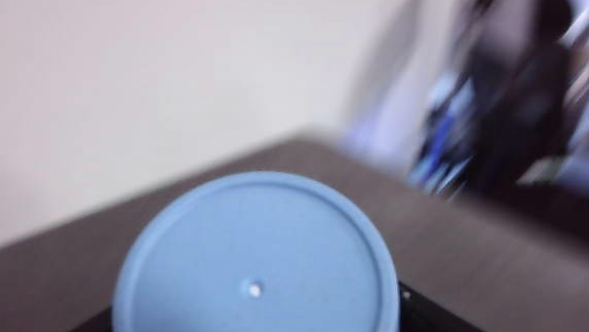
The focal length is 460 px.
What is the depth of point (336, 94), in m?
1.18
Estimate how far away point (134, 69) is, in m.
0.71
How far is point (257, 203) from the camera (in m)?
0.10
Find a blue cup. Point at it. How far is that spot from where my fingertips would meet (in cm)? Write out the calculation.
Where the fingertips would meet: pixel (271, 298), depth ≈ 13.3 cm
Blue cup: pixel (256, 301), depth ≈ 9.0 cm
Ahead = object depth - fingertip depth = 9.0 - 13.3 = -4.3 cm
Right of the fingertips ≈ -0.3 cm
Down from the fingertips ≈ -0.8 cm
Total distance = √(ahead² + right² + down²) = √((-4.3)² + (-0.3)² + (-0.8)²) = 4.4 cm
